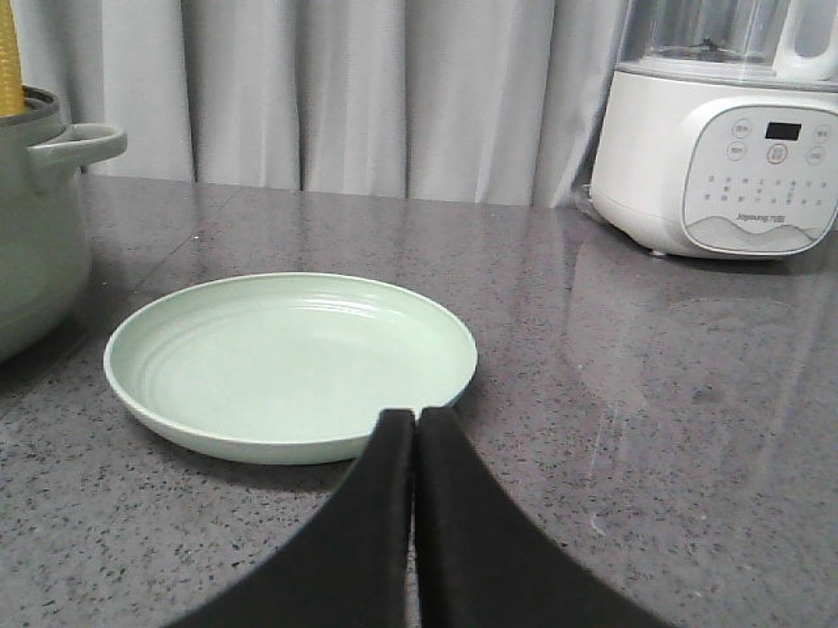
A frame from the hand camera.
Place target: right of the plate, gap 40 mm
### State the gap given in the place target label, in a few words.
40 mm

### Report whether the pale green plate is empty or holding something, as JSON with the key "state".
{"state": "empty"}

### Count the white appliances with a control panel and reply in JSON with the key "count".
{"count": 1}

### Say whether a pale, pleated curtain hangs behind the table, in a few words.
Yes, it does.

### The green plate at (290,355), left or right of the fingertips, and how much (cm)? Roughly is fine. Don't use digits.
Left: seven centimetres

